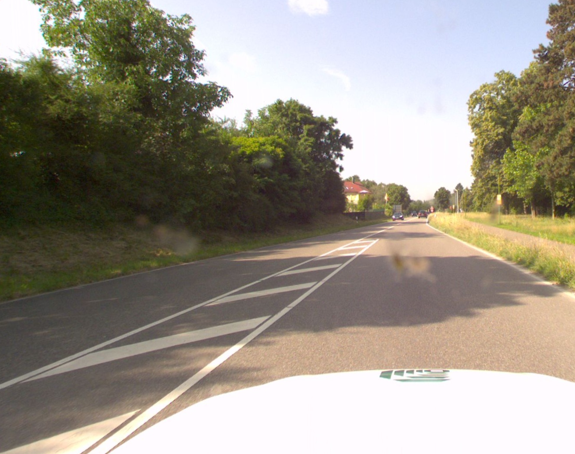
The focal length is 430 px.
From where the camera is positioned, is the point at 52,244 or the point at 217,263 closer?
the point at 217,263

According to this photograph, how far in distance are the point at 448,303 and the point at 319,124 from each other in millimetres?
41835

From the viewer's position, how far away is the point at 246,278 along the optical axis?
1105 cm

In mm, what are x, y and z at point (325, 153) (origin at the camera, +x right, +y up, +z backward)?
(4467, 7934, -47681)

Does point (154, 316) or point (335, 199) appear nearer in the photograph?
point (154, 316)

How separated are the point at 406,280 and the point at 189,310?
4206mm

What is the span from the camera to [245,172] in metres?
27.2

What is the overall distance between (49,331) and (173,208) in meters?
16.9

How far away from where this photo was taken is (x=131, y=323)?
280 inches

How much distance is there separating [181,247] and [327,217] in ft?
96.4

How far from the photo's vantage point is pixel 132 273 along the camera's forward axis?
1389cm

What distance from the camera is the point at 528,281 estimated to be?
26.3ft

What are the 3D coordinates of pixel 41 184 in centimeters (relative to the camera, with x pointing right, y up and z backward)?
(-904, 172, -2004)

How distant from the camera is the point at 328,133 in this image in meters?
48.4

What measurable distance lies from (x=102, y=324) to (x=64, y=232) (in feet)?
39.6

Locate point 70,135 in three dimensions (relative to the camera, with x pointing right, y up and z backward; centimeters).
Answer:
(-838, 374, -2061)

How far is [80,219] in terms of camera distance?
19546mm

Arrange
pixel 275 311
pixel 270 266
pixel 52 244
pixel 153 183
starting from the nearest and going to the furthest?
1. pixel 275 311
2. pixel 270 266
3. pixel 52 244
4. pixel 153 183

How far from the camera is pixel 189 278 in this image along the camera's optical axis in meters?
11.8

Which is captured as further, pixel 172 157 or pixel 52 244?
pixel 172 157

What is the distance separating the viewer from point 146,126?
22940mm

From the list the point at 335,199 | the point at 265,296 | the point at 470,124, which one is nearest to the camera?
the point at 265,296

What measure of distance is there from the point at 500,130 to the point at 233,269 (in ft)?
134
